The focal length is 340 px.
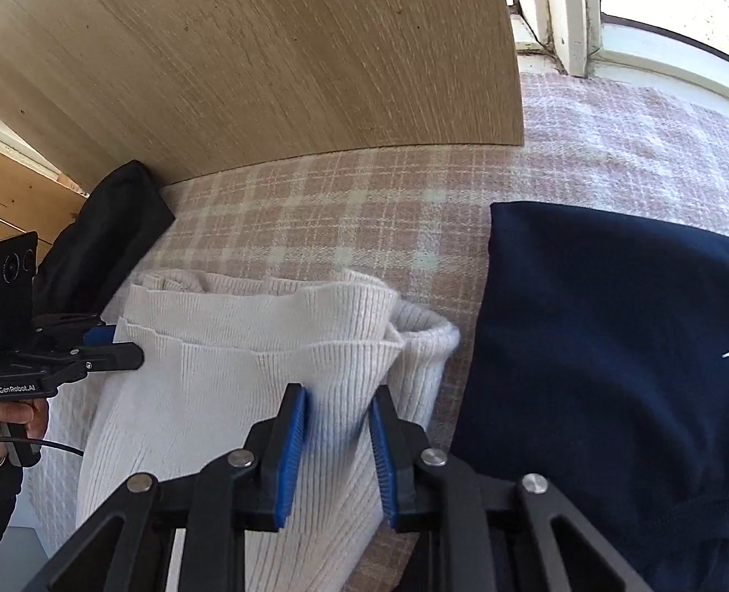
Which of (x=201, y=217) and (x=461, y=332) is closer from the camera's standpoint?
(x=461, y=332)

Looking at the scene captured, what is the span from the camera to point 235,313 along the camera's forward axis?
17.5 cm

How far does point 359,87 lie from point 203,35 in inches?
4.00

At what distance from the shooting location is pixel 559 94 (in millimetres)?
172

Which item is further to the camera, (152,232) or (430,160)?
(152,232)

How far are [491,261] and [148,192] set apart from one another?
31.7cm

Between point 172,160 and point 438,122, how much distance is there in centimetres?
25.2

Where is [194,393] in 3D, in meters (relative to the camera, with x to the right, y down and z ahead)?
(-0.097, 0.056, 0.172)

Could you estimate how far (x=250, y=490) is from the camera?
6.3 centimetres

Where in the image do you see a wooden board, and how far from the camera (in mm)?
(248, 55), 155 mm

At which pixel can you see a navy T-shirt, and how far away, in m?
(611, 357), 0.104 m

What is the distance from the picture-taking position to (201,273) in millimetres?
230

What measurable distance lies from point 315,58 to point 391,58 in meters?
0.04

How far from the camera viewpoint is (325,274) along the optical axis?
0.20 m

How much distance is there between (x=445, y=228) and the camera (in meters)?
0.18

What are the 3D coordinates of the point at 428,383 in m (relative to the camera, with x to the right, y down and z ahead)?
(0.026, 0.035, 0.133)

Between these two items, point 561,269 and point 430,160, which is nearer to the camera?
point 561,269

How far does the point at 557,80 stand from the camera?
17.6 centimetres

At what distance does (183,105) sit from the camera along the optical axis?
20.1 cm
